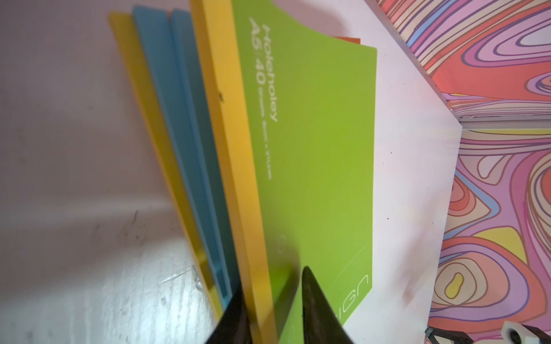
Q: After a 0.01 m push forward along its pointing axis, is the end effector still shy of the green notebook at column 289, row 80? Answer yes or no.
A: yes
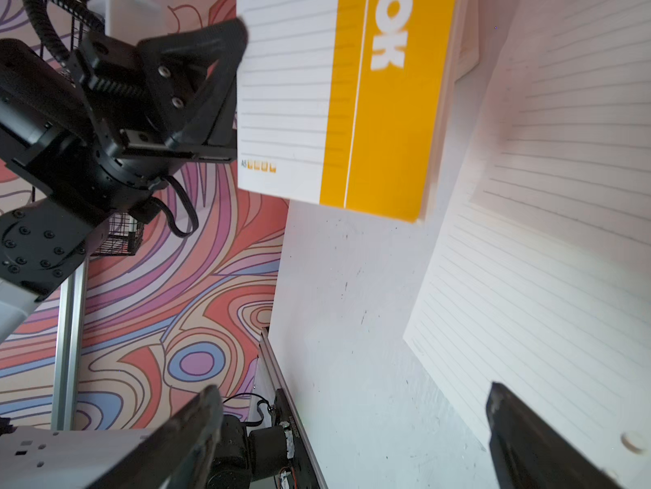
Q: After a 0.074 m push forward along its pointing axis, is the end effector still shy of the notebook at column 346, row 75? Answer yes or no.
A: yes
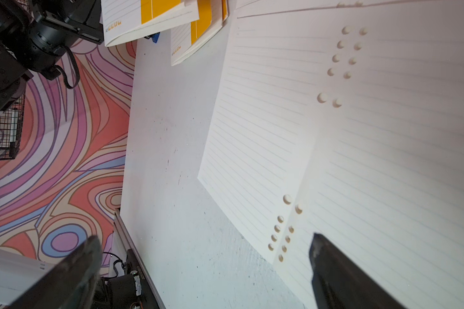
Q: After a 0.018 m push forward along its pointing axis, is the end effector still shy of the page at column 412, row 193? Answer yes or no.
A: yes
